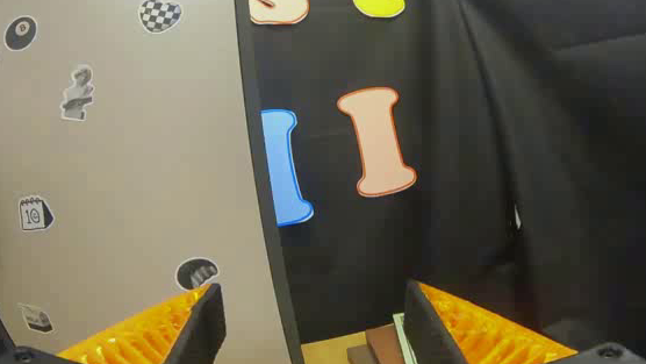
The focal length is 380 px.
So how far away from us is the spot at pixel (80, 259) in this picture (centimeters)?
Close to 33.2 centimeters.

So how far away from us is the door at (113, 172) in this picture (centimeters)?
Close to 33.6 centimeters.

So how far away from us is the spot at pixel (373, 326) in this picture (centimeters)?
Close to 111.1 centimeters.

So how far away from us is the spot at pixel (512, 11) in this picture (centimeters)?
Close to 71.9 centimeters.

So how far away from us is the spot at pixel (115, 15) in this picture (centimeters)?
Close to 31.9 centimeters.

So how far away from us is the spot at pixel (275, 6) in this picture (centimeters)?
Close to 104.4 centimeters.

